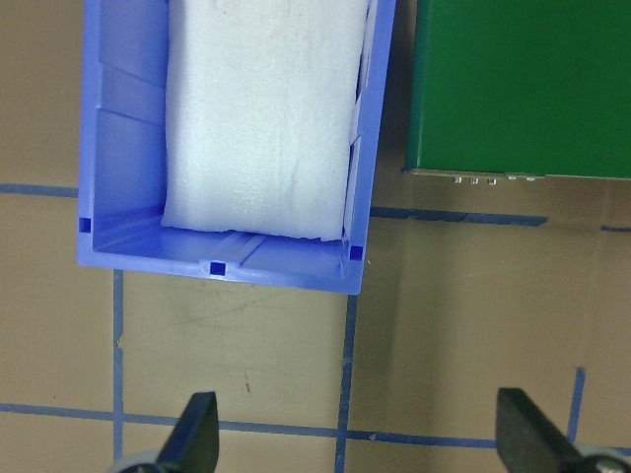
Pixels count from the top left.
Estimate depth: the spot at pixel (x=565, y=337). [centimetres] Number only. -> 46.3
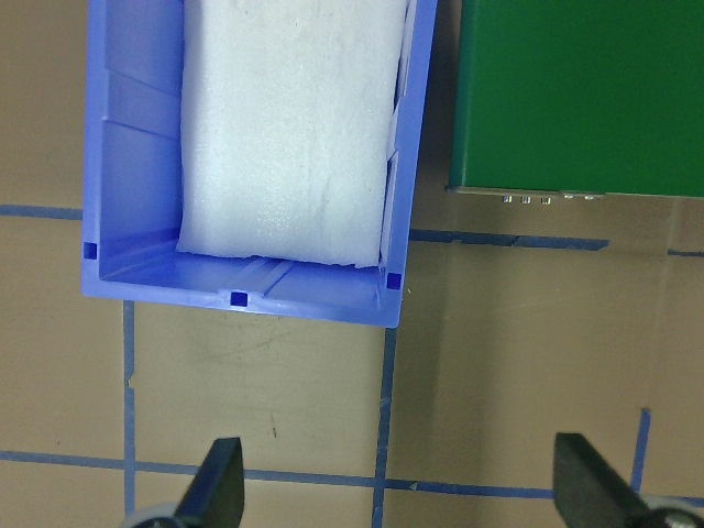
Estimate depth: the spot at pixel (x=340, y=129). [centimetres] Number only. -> 40.2
